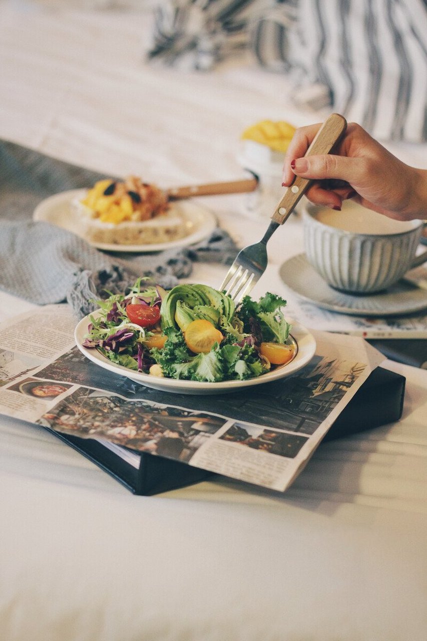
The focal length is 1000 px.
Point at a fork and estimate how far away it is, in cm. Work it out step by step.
Pixel: (292, 196)
Edge pixels: (231, 297), (340, 114)
Apparent size = √((340 - 231)² + (297 - 114)²) = 213 px
True size ≈ 19.5 cm
Distance from the camera = focal length × true size / apparent size = 1000 × 19.5 / 213 = 91.5 cm
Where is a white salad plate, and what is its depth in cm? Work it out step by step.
Pixel: (195, 385)
Edge pixels: (80, 350), (303, 366)
Apparent size = √((303 - 80)² + (366 - 350)²) = 224 px
True size ≈ 17.7 cm
Distance from the camera = focal length × true size / apparent size = 1000 × 17.7 / 224 = 79.0 cm
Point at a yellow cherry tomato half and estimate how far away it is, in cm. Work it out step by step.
Pixel: (201, 336)
Edge pixels: (184, 338), (221, 334)
Apparent size = √((221 - 184)² + (338 - 334)²) = 37 px
True size ≈ 3.0 cm
Distance from the camera = focal length × true size / apparent size = 1000 × 3.0 / 37 = 81.1 cm
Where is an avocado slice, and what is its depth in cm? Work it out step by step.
Pixel: (193, 300)
Edge pixels: (160, 308), (233, 302)
Apparent size = √((233 - 160)² + (308 - 302)²) = 73 px
True size ≈ 6.1 cm
Distance from the camera = focal length × true size / apparent size = 1000 × 6.1 / 73 = 83.6 cm
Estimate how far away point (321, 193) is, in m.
0.989
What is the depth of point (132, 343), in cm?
82.6
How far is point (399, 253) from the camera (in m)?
1.020
